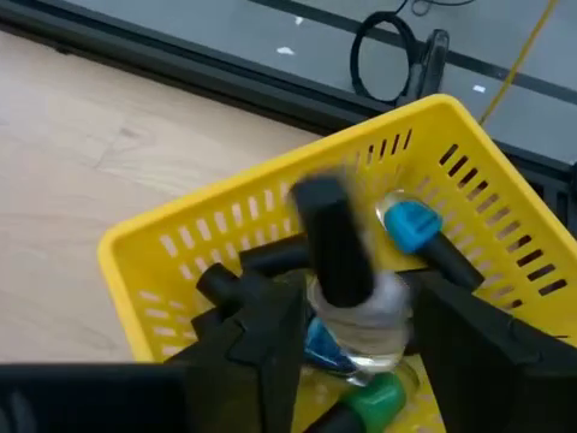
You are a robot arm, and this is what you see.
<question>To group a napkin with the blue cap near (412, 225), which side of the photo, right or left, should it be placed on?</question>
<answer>Right.</answer>
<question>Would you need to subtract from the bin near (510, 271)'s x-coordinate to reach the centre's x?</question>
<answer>Yes.</answer>
